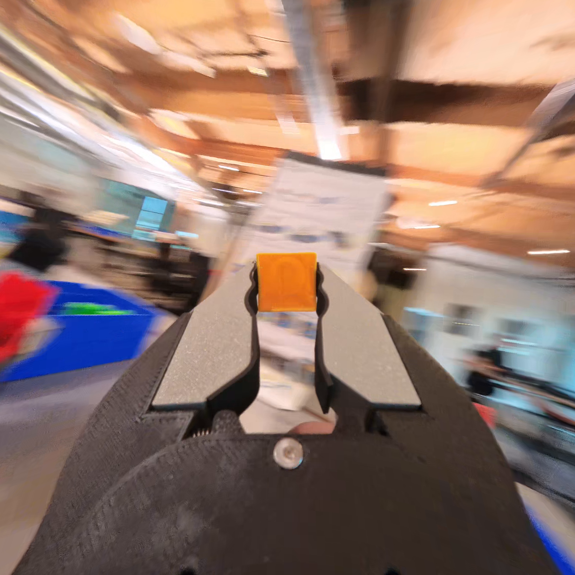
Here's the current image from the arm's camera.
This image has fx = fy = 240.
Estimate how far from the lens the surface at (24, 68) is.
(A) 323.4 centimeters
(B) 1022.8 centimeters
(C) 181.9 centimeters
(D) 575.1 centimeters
A

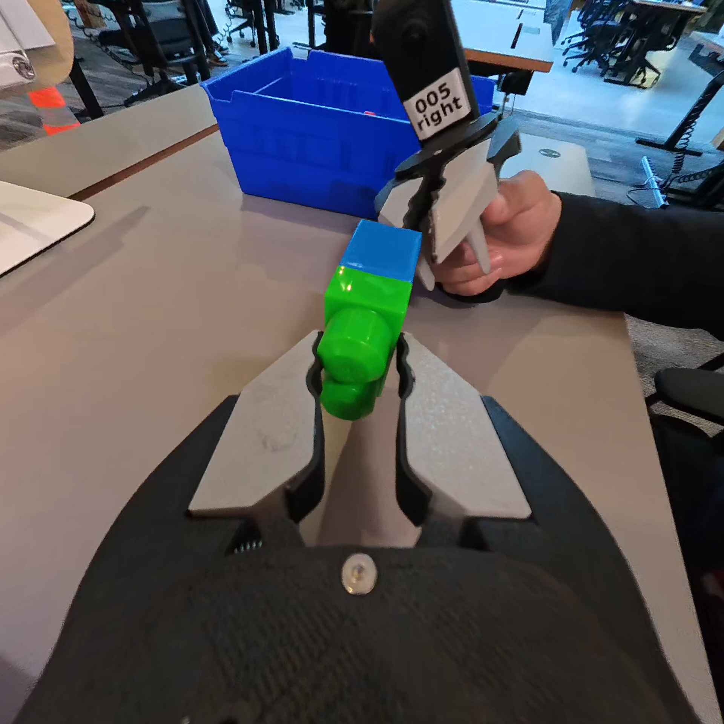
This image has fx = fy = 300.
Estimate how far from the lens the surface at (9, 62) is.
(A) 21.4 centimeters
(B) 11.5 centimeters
A

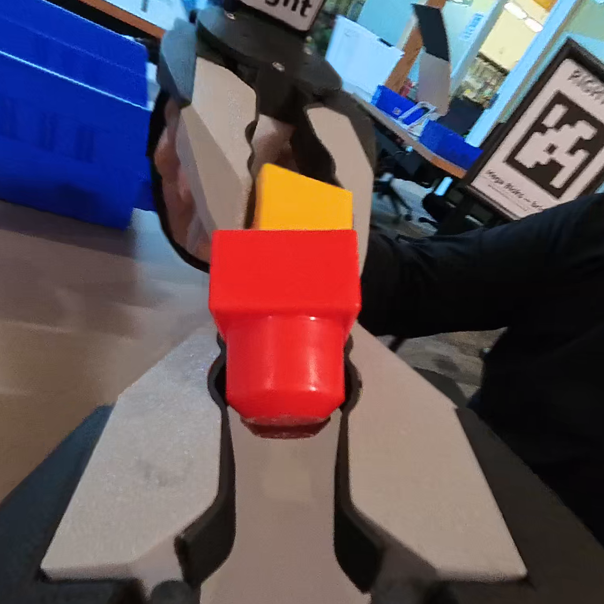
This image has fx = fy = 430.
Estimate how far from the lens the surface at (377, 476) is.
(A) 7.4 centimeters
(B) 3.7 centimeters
A

